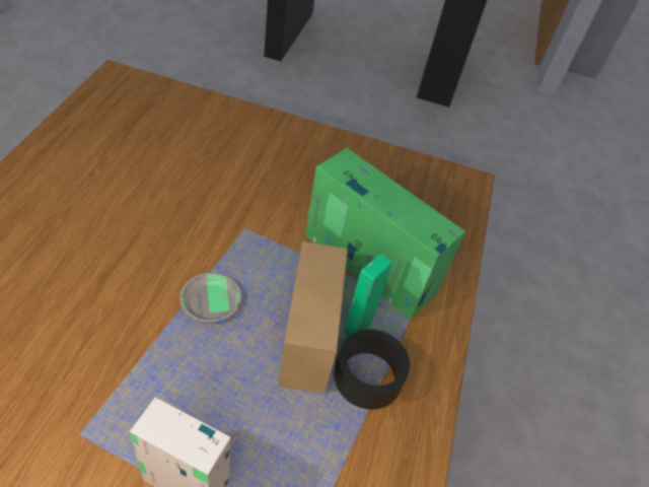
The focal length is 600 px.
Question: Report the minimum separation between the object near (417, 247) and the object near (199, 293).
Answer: 16.0 cm.

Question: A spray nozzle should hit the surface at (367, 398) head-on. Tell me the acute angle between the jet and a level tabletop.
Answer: 0 deg.

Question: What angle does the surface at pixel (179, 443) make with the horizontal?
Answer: 0 deg.

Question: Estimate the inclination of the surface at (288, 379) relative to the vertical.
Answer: 0 deg.

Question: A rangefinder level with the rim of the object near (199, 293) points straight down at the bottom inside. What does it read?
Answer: 1.1 cm.

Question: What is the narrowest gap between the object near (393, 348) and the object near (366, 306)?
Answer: 1.1 cm.

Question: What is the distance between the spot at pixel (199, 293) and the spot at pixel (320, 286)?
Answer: 21.1 cm.

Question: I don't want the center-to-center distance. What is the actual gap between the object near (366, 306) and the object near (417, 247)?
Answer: 5.3 cm.

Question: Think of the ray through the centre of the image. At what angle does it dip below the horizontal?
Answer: 49 deg.

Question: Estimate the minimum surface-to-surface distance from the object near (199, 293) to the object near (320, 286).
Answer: 7.5 cm.

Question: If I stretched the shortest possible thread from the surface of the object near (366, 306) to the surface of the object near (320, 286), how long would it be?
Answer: 1.7 cm.

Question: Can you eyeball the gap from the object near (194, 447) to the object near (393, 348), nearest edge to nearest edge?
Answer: 18.9 cm.

